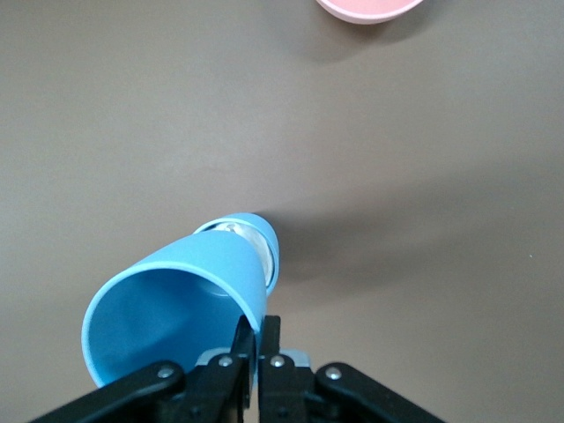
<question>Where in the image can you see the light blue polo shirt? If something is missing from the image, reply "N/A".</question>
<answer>N/A</answer>
<question>How far away does the held blue cup at pixel column 181, row 304 sit from the point where this was shot (mm)? If something is missing from the image, reply "N/A".</question>
<answer>219 mm.</answer>
<question>Could you estimate how far the point at column 53, row 174 is from the camera (mm)?</question>
<answer>380 mm.</answer>
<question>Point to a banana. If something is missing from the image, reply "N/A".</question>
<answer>N/A</answer>
